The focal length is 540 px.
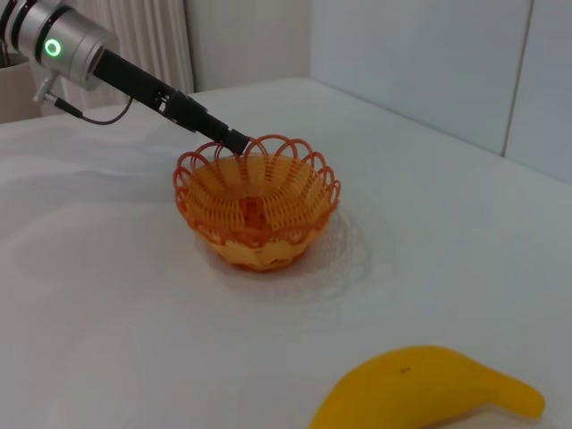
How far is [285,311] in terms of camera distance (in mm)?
334

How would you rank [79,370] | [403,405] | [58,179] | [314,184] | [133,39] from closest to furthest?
[403,405], [79,370], [314,184], [58,179], [133,39]

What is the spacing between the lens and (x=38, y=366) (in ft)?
0.977

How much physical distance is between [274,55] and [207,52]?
388 mm

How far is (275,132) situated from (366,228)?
0.248m

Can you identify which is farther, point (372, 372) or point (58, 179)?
point (58, 179)

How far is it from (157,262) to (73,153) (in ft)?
0.874

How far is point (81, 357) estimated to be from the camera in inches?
11.95

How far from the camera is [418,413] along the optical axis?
249 mm

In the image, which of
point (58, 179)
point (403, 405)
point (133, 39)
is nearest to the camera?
point (403, 405)

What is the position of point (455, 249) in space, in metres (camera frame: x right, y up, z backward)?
(0.118, -0.025, -0.393)

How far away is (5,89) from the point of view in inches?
77.28

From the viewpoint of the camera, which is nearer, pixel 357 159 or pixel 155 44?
pixel 357 159

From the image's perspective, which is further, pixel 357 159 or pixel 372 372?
pixel 357 159

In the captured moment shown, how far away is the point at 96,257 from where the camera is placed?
398 mm

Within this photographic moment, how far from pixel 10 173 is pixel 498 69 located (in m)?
0.492

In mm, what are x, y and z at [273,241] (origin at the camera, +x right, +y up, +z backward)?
(-12, -17, -344)

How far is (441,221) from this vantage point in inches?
17.01

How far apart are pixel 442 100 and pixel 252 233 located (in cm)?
36.2

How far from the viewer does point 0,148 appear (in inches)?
23.95

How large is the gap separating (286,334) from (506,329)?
5.00 inches

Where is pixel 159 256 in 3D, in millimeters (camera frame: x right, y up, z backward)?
(-97, -30, -395)

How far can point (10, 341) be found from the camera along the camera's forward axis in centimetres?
31.7
